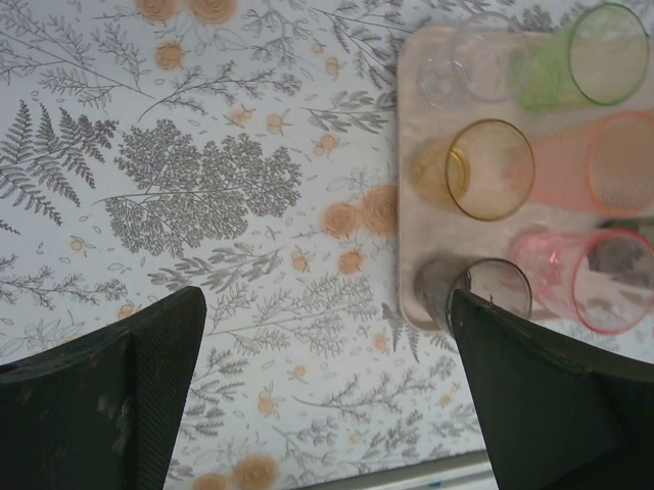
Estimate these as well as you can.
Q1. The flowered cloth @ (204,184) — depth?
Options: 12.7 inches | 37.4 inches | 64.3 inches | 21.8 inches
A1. 12.7 inches

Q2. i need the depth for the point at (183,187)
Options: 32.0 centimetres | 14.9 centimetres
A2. 32.0 centimetres

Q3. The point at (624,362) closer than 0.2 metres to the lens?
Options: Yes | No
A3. Yes

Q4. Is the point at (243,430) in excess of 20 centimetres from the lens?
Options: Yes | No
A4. Yes

